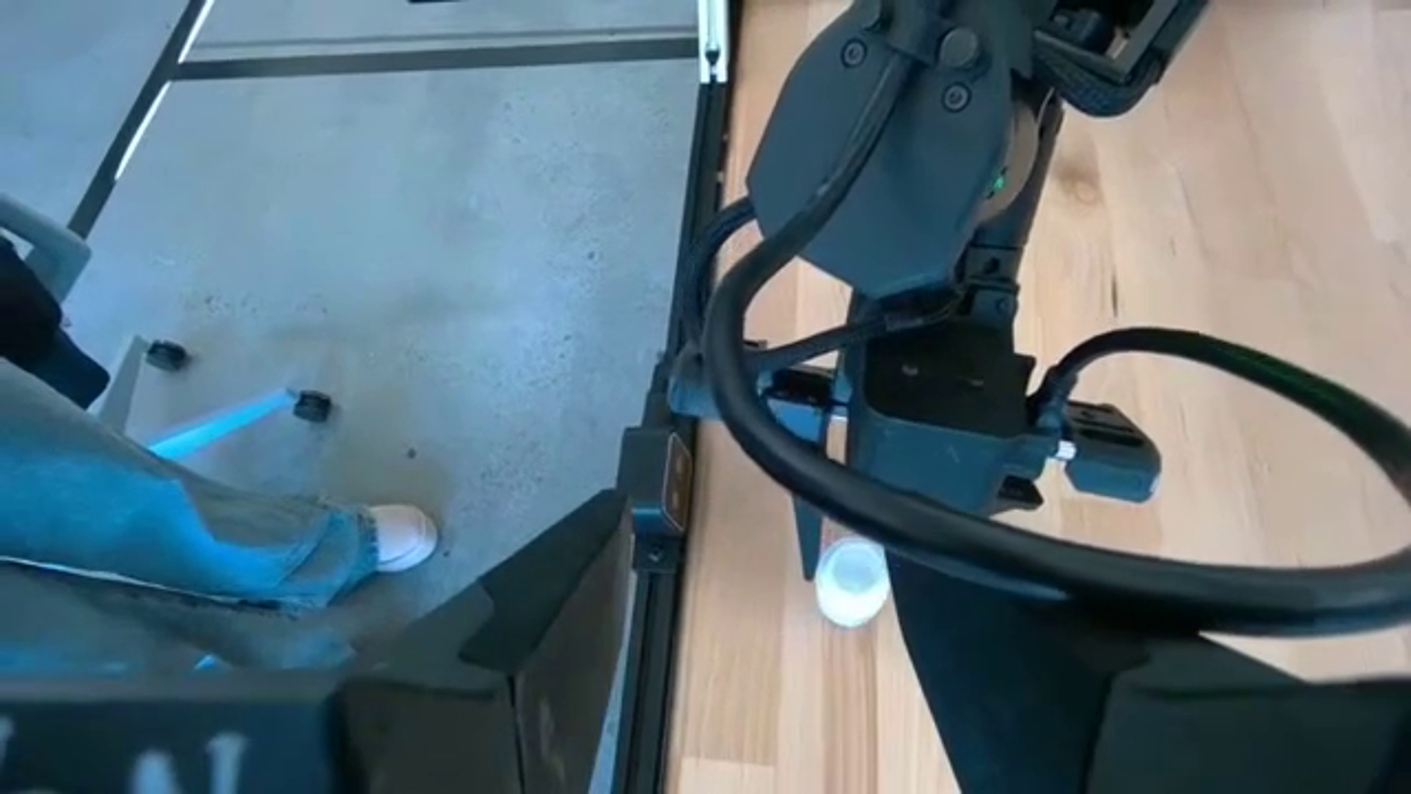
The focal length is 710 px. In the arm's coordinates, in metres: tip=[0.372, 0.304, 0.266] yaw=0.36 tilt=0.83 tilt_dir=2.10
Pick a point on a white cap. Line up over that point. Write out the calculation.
White cap: pixel (849, 583)
Where the gripper would land: (823, 665)
Offset right in the picture ≈ 0.015 m
Offset up in the picture ≈ 0.029 m
Picture right, in the arm's axes = (cos(yaw), sin(yaw)) = (cos(0.36), sin(0.36)) = (0.936, 0.352)
Picture up, in the arm's axes = (-sin(yaw), cos(yaw)) = (-0.352, 0.936)
Move = offset right × picture right + offset up × picture up = 0.015 × (0.936, 0.352) + 0.029 × (-0.352, 0.936) = (0.004, 0.032) m
New position = tip + move = (0.372, 0.304) + (0.004, 0.032) = (0.376, 0.336) m
Distance to move = √(0.004² + 0.032²) = 0.032 m
Lined up before moving (within 0.02 m)? 0.032 ≥ 0.02, so no
